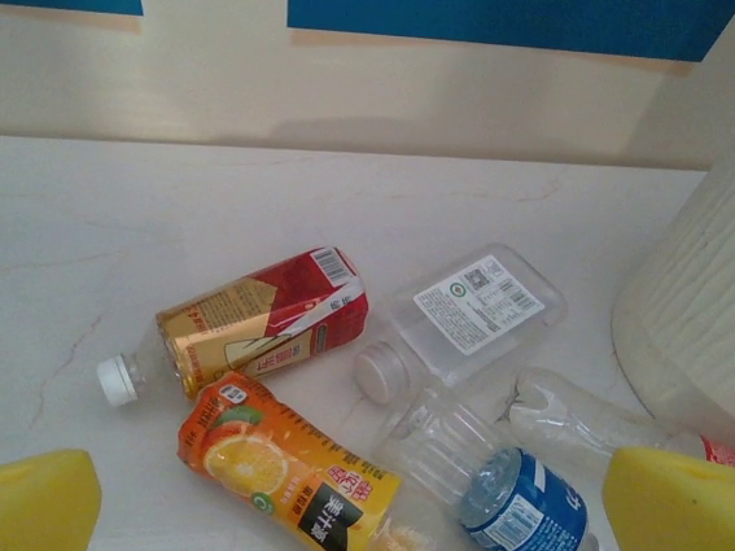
Which gripper side, left or right, should face away from the blue label at <519, 499> for a sideways push, as the camera sees it?
=> Left
Counting everything to the gripper's right as seen by the camera, is the white label at <472, 311> one of the things counted?
=> Yes
After mirroring the image horizontally, which of the two has the larger x coordinate, the orange fruit label at <284, 473> or the white label at <472, 311>?
=> The orange fruit label
